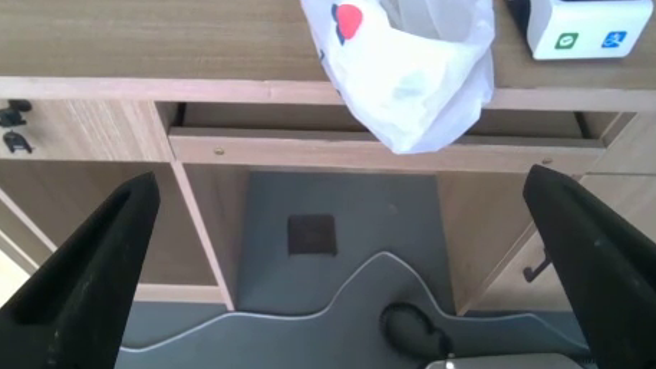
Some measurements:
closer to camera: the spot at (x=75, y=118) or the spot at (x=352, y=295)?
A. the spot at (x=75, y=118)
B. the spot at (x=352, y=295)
A
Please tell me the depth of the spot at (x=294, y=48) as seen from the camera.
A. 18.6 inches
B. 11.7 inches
A
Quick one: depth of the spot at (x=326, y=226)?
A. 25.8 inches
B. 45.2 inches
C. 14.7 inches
B
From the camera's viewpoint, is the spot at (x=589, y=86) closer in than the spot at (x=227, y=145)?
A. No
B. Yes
B
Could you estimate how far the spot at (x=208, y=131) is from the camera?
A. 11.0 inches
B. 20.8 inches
B
